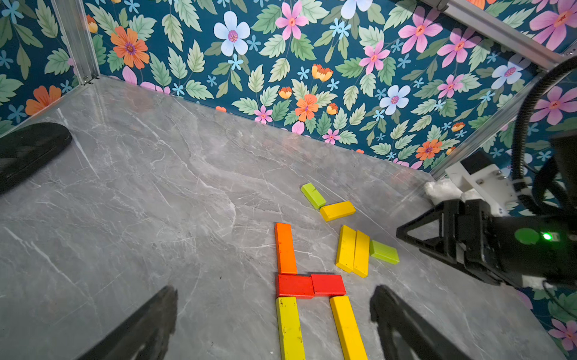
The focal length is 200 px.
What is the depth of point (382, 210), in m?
0.545
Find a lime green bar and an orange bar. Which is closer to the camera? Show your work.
Lime green bar: pixel (381, 251), depth ≈ 43.0 cm
Orange bar: pixel (283, 234), depth ≈ 37.3 cm
Depths: 37.3 < 43.0
Answer: orange bar
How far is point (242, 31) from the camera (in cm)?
49.4
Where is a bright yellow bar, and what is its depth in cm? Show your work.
Pixel: (363, 240)
Edge pixels: (360, 276), (362, 233)
Size in pixels = √((362 - 360)² + (276 - 233)²) = 43 px
Actual size ≈ 8.7 cm
Distance from the camera = focal length × actual size / size in pixels = 200 × 8.7 / 43 = 40.5 cm
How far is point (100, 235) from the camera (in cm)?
29.0
